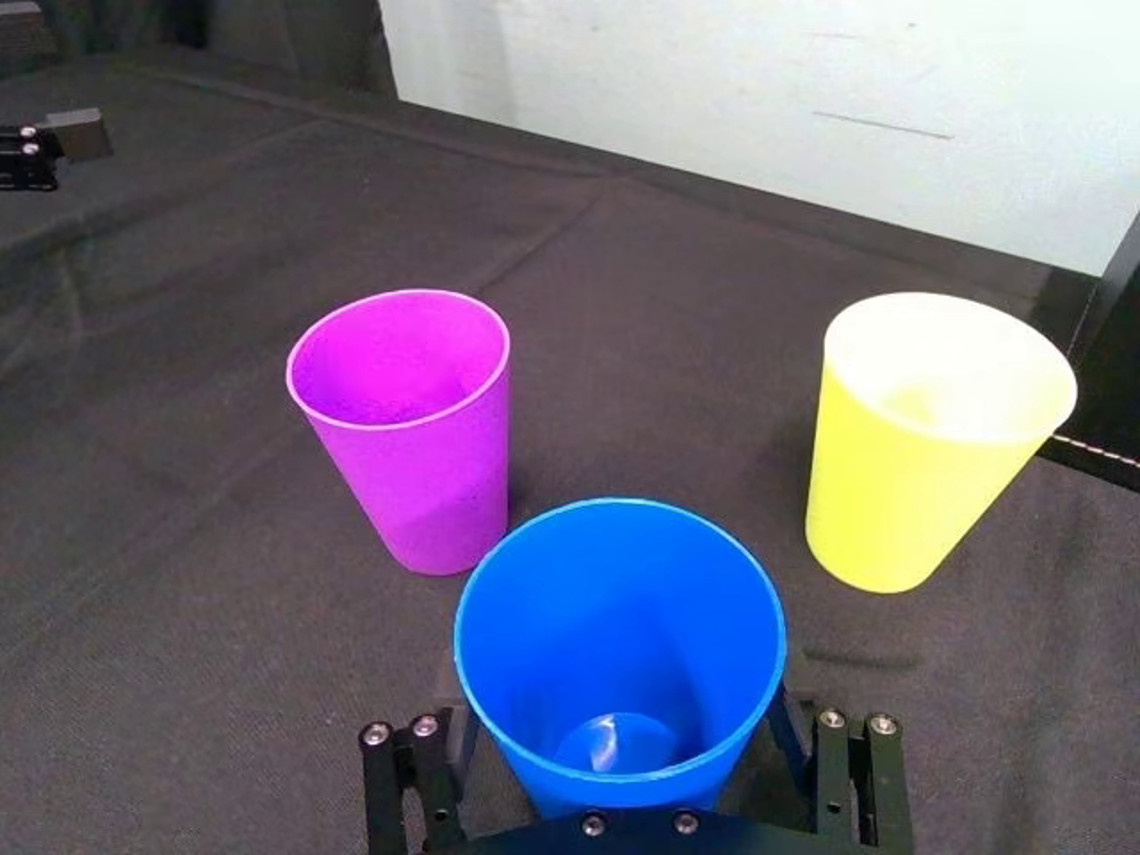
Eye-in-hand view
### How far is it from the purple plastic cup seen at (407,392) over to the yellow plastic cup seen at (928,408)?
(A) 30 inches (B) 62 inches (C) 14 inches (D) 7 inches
(D) 7 inches

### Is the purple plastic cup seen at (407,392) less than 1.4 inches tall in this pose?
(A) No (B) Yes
(A) No

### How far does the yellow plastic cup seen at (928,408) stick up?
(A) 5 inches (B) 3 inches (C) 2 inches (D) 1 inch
(B) 3 inches

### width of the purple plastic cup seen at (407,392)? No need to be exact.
2 inches

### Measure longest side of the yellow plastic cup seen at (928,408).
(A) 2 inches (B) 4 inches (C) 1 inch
(B) 4 inches

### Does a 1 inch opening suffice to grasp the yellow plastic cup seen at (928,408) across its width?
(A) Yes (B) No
(B) No

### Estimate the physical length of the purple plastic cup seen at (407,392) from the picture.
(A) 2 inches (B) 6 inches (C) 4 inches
(C) 4 inches

